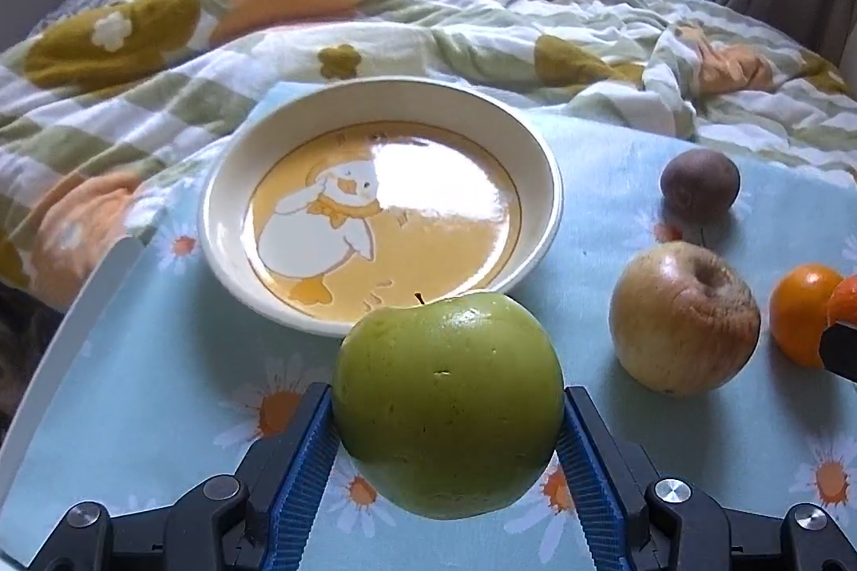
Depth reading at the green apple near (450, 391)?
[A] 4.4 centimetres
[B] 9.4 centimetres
[B]
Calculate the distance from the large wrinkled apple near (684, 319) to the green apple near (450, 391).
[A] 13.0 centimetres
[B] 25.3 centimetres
[A]
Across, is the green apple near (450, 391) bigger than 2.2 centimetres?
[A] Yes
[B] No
[A]
